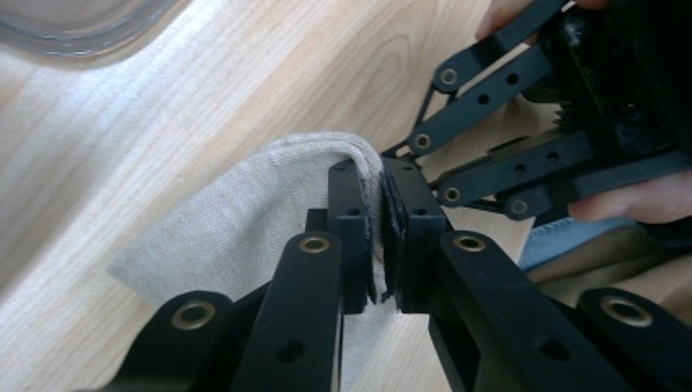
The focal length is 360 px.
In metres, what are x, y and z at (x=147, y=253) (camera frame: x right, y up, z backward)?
(-0.065, -0.019, -0.116)

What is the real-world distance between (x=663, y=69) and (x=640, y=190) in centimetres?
3.7

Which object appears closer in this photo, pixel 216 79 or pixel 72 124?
pixel 72 124

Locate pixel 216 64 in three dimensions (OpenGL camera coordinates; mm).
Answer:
(-55, 56, -149)

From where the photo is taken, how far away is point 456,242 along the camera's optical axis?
76mm

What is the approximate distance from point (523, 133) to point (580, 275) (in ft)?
0.451

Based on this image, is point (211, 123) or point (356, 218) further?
point (211, 123)

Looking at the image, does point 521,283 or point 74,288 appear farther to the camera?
point 74,288

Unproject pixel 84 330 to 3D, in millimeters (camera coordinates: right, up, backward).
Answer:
(-88, -45, -118)

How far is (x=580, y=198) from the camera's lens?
0.362 ft

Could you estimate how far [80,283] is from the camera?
0.120 m

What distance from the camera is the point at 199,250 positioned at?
11.8 centimetres

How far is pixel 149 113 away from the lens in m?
0.136

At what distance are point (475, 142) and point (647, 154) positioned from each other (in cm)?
9.1

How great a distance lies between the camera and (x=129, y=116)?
0.134 metres

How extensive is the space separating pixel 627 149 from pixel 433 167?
8.5 centimetres

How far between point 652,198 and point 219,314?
12.6 centimetres

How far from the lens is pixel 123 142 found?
132mm

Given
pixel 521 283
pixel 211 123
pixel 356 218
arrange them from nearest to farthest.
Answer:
pixel 521 283 → pixel 356 218 → pixel 211 123

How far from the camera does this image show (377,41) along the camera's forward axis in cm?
18.1

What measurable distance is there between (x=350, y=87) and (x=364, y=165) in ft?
0.222

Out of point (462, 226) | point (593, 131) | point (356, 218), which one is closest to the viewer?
point (356, 218)

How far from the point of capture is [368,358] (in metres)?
0.151
